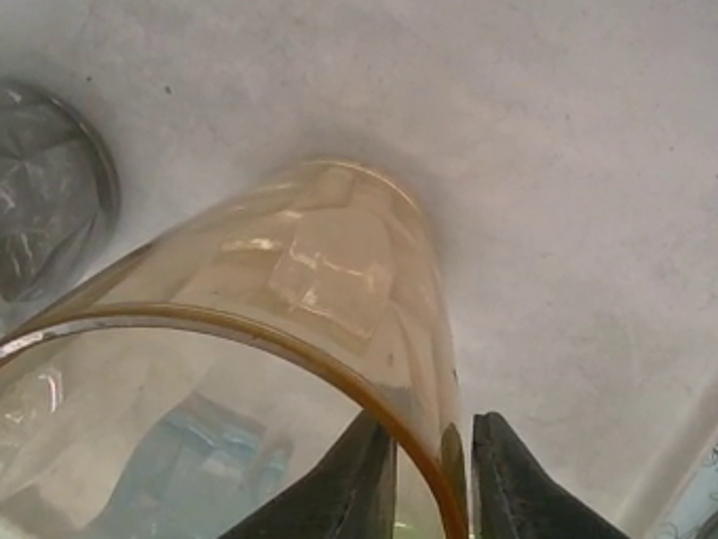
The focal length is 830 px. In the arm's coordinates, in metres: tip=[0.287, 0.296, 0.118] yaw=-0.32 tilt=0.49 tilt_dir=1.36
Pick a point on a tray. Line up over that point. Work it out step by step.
Tray: pixel (503, 30)
Spot straight below the gripper: (459, 256)
Offset right in the picture ≈ 0.011 m
Offset up in the picture ≈ 0.063 m
Picture right, in the arm's axes = (cos(yaw), sin(yaw)) = (cos(-0.32), sin(-0.32)) = (0.949, -0.315)
Picture up, in the arm's axes = (-sin(yaw), cos(yaw)) = (0.315, 0.949)
Move = offset right × picture right + offset up × picture up = 0.011 × (0.949, -0.315) + 0.063 × (0.315, 0.949) = (0.030, 0.056) m
Target = tip + move = (0.287, 0.296) + (0.030, 0.056) = (0.317, 0.352) m
Distance to move = √(0.030² + 0.056²) = 0.064 m
Lined up before the move (within 0.02 m)? 0.064 ≥ 0.02, so no
